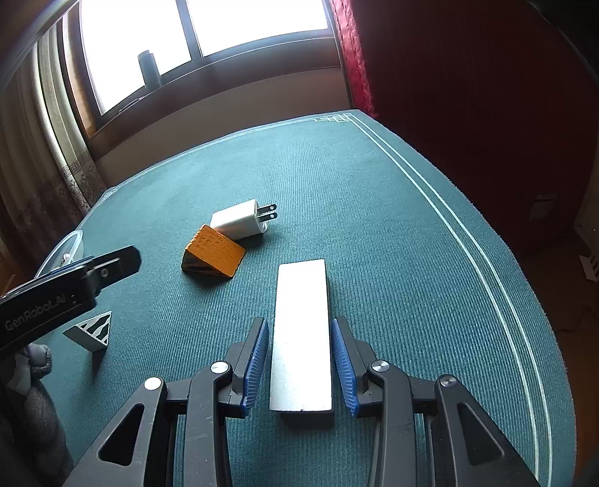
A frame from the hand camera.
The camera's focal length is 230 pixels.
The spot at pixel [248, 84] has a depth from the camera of 55 centimetres.
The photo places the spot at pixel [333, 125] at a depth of 38 centimetres.
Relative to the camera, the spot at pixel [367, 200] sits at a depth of 20 centimetres.
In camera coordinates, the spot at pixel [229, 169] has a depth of 32 centimetres.
